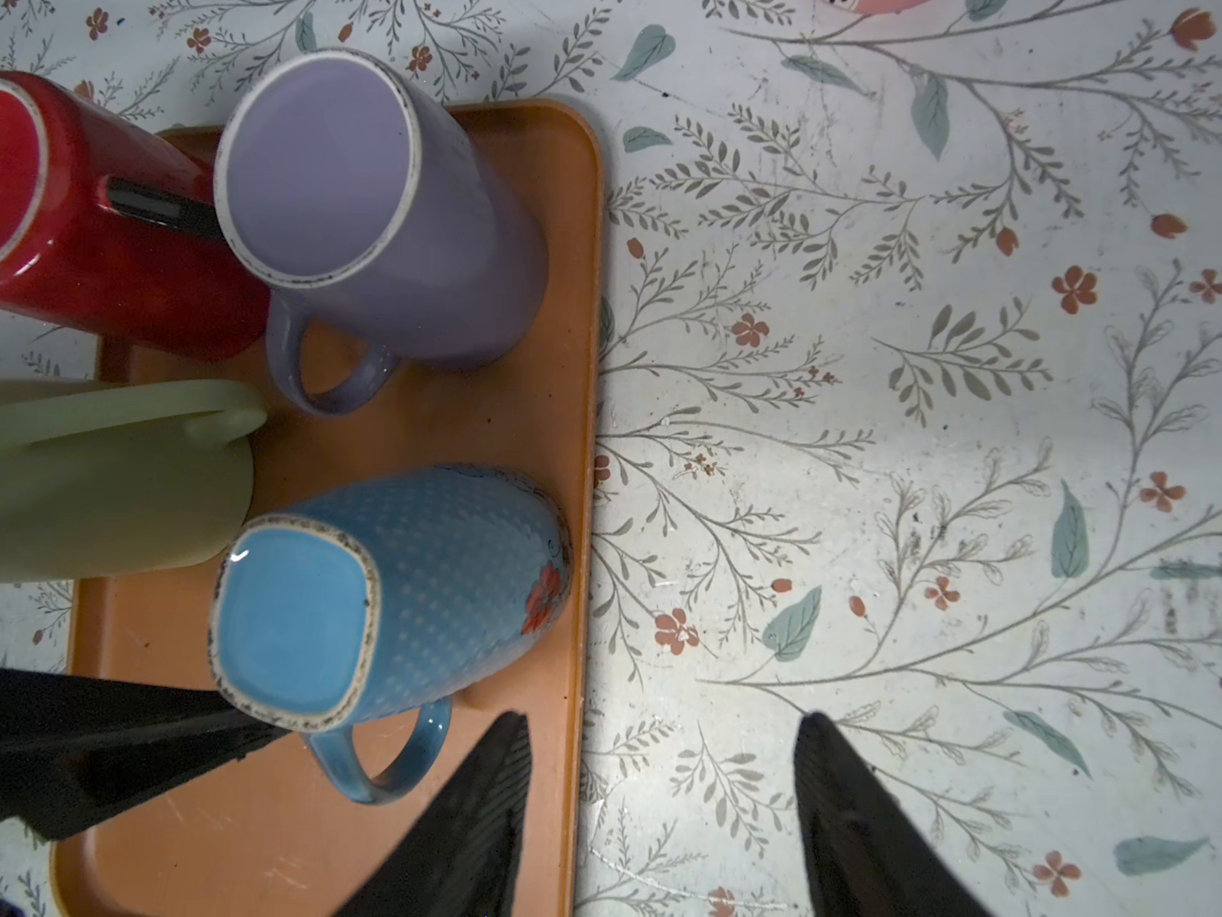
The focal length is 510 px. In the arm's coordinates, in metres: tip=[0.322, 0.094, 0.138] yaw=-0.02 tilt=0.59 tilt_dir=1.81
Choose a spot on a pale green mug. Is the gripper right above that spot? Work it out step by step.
Pale green mug: at (92, 476)
Where the gripper would land: (711, 605)
Gap right in the picture ≈ -0.231 m
Gap up in the picture ≈ 0.051 m
Picture right, in the arm's axes = (cos(yaw), sin(yaw)) = (cos(-0.02), sin(-0.02)) = (1.000, -0.020)
Picture up, in the arm's axes = (-sin(yaw), cos(yaw)) = (0.020, 1.000)
Move = gap right * picture right + gap up * picture up = -0.231 * (1.000, -0.020) + 0.051 * (0.020, 1.000) = (-0.230, 0.056) m
Target = tip + move = (0.322, 0.094) + (-0.230, 0.056) = (0.092, 0.150) m
Distance to move = sqrt((-0.230)^2 + 0.056^2) = 0.237 m
Lined up (within 0.02 m)? 0.237 >= 0.02, so no
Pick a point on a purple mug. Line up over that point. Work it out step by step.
Purple mug: at (401, 238)
Where the gripper would land: (711, 605)
Gap right in the picture ≈ -0.085 m
Gap up in the picture ≈ 0.116 m
Picture right, in the arm's axes = (cos(yaw), sin(yaw)) = (cos(-0.02), sin(-0.02)) = (1.000, -0.020)
Picture up, in the arm's axes = (-sin(yaw), cos(yaw)) = (0.020, 1.000)
Move = gap right * picture right + gap up * picture up = -0.085 * (1.000, -0.020) + 0.116 * (0.020, 1.000) = (-0.083, 0.118) m
Target = tip + move = (0.322, 0.094) + (-0.083, 0.118) = (0.239, 0.212) m
Distance to move = sqrt((-0.083)^2 + 0.118^2) = 0.144 m
Lined up already (within 0.02 m)? 0.144 >= 0.02, so no
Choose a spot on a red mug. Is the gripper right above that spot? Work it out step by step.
Red mug: at (76, 238)
Where the gripper would land: (711, 605)
Gap right in the picture ≈ -0.222 m
Gap up in the picture ≈ 0.132 m
Picture right, in the arm's axes = (cos(yaw), sin(yaw)) = (cos(-0.02), sin(-0.02)) = (1.000, -0.020)
Picture up, in the arm's axes = (-sin(yaw), cos(yaw)) = (0.020, 1.000)
Move = gap right * picture right + gap up * picture up = -0.222 * (1.000, -0.020) + 0.132 * (0.020, 1.000) = (-0.219, 0.136) m
Target = tip + move = (0.322, 0.094) + (-0.219, 0.136) = (0.103, 0.230) m
Distance to move = sqrt((-0.219)^2 + 0.136^2) = 0.258 m
Lined up (within 0.02 m)? 0.258 >= 0.02, so no
